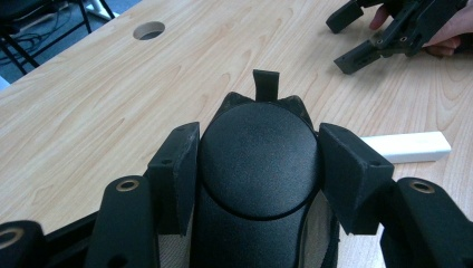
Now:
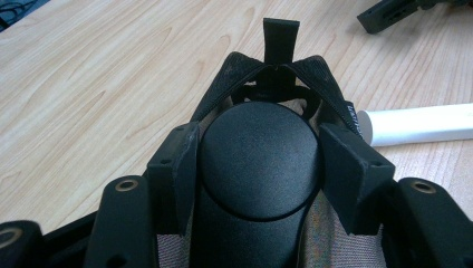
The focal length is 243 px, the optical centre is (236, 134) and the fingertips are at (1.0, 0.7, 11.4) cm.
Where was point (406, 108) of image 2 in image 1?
[373, 136]
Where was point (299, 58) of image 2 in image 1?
[284, 96]
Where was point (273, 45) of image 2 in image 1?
[261, 89]
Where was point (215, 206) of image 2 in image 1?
[215, 205]
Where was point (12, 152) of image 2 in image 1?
[46, 168]
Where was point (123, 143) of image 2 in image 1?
[139, 162]
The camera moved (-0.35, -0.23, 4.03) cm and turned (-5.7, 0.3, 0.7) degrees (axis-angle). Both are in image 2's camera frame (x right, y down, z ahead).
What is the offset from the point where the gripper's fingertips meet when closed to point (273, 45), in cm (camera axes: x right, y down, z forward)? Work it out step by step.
In image 1: (261, 89)
Lens distortion: small, but the point shifts too little to triangulate reliably
Estimated depth ≈ 13.7 cm
Right of the camera = (x - centre x) * depth / focal length = (273 - 236) * 13.7 / 243 = 2.1 cm
Down from the camera = (y - centre y) * depth / focal length = (45 - 134) * 13.7 / 243 = -5.0 cm
From the fingertips = (right, down, depth) - fingertips = (2.1, -5.0, 13.7) - (1.0, 0.7, 11.4) = (1.1, -5.7, 2.3) cm
Would the fingertips close on that exact spot? no
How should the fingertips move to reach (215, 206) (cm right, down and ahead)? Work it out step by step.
In image 1: (215, 205)
Lens distortion: small
With the camera's turn undone = (215, 205) rotated by (5.7, -0.3, -0.7) degrees = (215, 180)
Shift in y = 180 - 206 = -26 px
Pixels from centre = 180 - 134 = 46 px
Depth = (focal length * move down - pixels from centre * move ahead) / shift = (243 * (-0.23) - 46 * 4.03) / (-26) = (-55.89 - 185.38) / (-26) = -241.27 / (-26) = 9.3 cm
Right of the camera = (x - centre x) * depth / focal length = (215 - 236) * 9.3 / 243 = -0.8 cm
Down from the camera = (y - centre y) * depth / focal length = (206 - 134) * 9.3 / 243 = 2.8 cm
From the fingertips = (right, down, depth) - fingertips = (-0.8, 2.8, 9.3) - (1.0, 0.7, 11.4) = (-1.8, 2.1, -2.1) cm
Would the fingertips close on that exact spot? maybe
